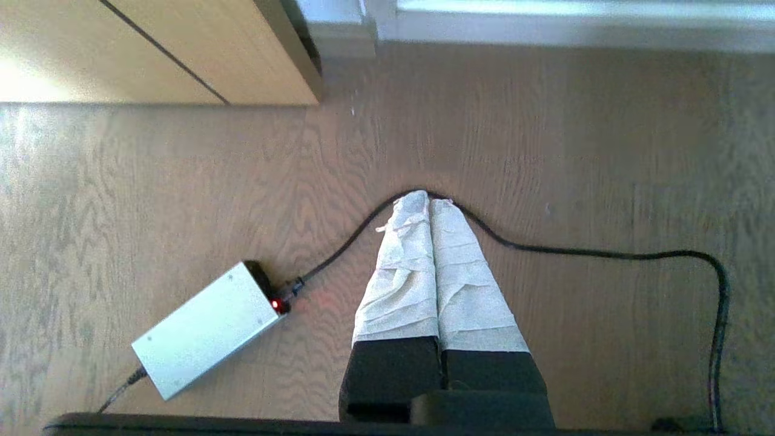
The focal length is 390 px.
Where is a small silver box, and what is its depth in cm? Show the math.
Pixel: (224, 317)
Opposite edges: (148, 372), (262, 289)
Apparent size = √((262 - 148)² + (372 - 289)²) = 141 px
Real size ≈ 20.4 cm
Distance = focal length × real size / apparent size = 390 × 20.4 / 141 = 56.4 cm
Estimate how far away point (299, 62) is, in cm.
51.1
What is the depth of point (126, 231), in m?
0.633
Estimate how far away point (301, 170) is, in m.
0.624
